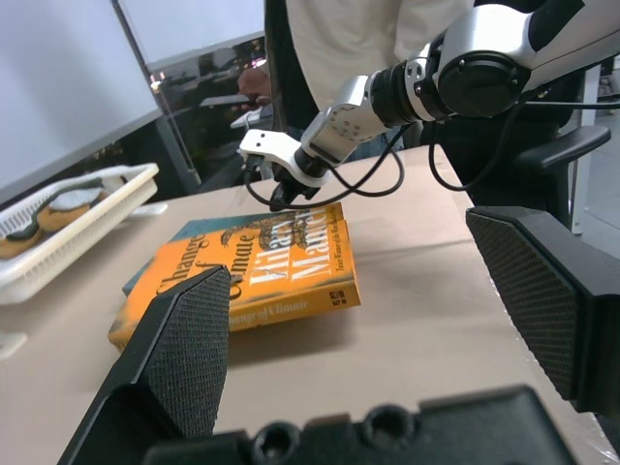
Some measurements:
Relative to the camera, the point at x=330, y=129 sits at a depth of forty centimetres.
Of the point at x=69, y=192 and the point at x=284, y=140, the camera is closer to the point at x=284, y=140.
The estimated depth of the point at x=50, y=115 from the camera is eighty-eight centimetres.
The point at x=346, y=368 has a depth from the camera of thirty centimetres.
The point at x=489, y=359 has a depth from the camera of twenty-nine centimetres.
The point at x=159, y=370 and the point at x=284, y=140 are forty-one centimetres apart.
